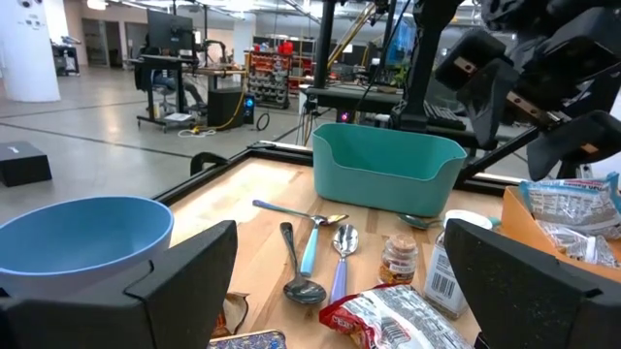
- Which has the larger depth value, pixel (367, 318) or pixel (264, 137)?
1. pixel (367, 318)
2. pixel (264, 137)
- 2
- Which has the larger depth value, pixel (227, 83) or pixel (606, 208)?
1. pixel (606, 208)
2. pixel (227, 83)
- 2
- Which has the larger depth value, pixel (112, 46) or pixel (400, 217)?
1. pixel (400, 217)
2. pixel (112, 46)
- 2
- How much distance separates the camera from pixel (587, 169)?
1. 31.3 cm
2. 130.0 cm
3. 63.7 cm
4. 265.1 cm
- 3
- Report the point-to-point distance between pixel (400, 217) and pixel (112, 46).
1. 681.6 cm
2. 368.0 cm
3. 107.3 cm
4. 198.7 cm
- 1
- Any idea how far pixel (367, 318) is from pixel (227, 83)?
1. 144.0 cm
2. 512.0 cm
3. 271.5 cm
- 2
